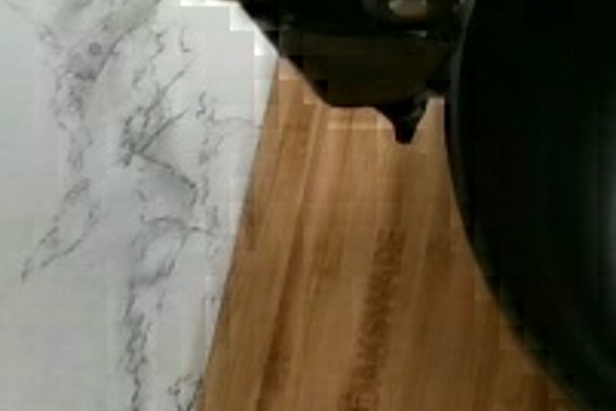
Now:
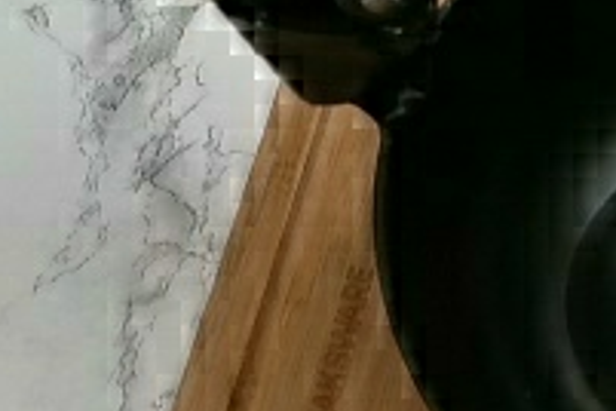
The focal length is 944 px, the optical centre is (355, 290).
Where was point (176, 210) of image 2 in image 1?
[173, 183]
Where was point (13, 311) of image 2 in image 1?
[2, 301]
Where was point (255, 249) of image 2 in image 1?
[275, 218]
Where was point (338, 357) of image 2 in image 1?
[376, 325]
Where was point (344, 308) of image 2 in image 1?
[377, 273]
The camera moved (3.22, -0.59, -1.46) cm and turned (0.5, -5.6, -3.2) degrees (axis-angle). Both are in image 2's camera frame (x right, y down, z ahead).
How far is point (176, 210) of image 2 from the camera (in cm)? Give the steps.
Same point in image 1: (173, 183)
Lens distortion: small
With the camera's turn undone = (173, 183) rotated by (-0.5, 5.6, 3.2) degrees = (273, 185)
Parallax in x = 273 - 176 = 97 px
Pixels from centre = 273 - 355 = -82 px
Depth = (focal length × move right - pixels from centre × move ahead) / parallax = (944 × 3.22 - (-82) × (-1.46)) / 97 = (3039.68 - 119.72) / 97 = 2919.96 / 97 = 30.1 cm
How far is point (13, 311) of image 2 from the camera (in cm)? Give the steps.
Same point in image 1: (2, 301)
Lens distortion: small
With the camera's turn undone = (2, 301) rotated by (-0.5, 5.6, 3.2) degrees = (103, 292)
Parallax in x = 103 - 13 = 90 px
Pixels from centre = 103 - 355 = -252 px
Depth = (focal length × move right - pixels from centre × move ahead) / parallax = (944 × 3.22 - (-252) × (-1.46)) / 90 = (3039.68 - 367.92) / 90 = 2671.76 / 90 = 29.7 cm
